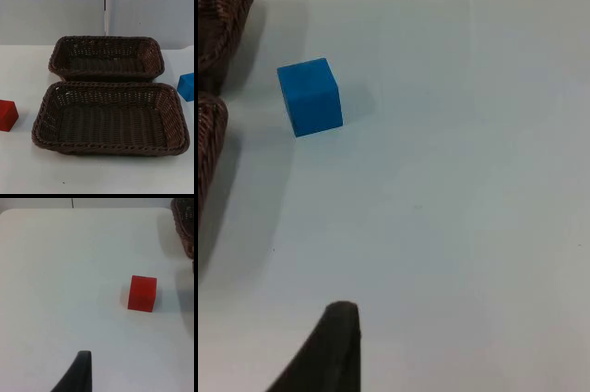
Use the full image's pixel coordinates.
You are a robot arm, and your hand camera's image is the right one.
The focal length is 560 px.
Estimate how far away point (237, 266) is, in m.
0.46
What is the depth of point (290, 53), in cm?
63.6
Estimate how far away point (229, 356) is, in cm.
40.6
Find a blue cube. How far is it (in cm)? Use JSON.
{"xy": [309, 96], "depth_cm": 51.5}
